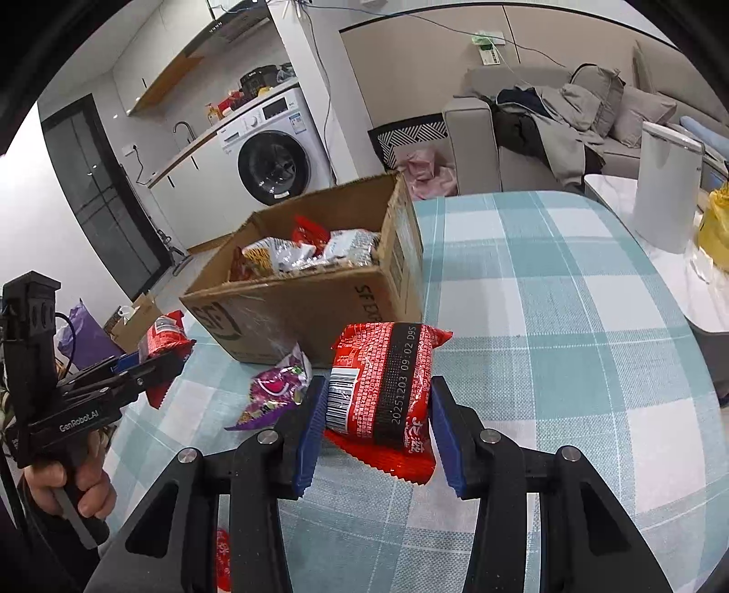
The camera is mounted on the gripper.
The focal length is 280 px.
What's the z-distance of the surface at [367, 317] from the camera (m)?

0.181 meters

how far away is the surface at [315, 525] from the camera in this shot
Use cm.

15.3 centimeters

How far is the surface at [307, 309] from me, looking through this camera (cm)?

18.8 centimeters

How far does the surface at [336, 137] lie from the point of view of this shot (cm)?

148.1 centimeters

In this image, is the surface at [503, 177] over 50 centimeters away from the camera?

yes

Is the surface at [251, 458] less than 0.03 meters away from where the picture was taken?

no

